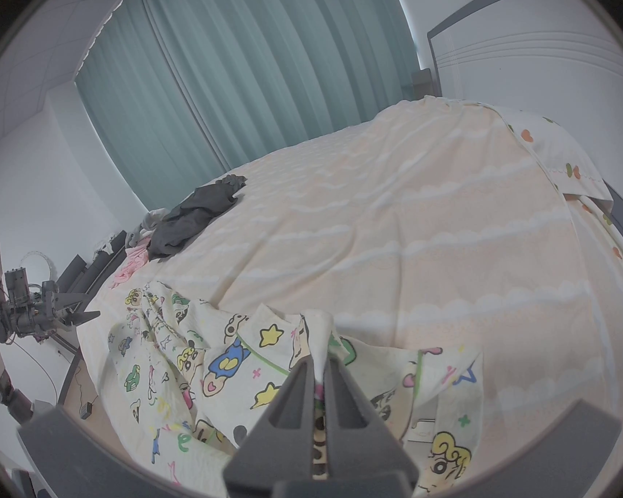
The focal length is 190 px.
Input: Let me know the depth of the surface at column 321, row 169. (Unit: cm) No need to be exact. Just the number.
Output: 47
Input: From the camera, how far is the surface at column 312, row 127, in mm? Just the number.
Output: 1312
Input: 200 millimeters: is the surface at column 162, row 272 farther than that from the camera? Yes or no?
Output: Yes.
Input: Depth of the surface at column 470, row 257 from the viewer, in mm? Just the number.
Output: 147
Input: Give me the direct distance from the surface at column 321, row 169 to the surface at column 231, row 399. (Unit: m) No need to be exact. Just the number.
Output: 0.49
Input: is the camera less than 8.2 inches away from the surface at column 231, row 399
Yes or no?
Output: Yes.
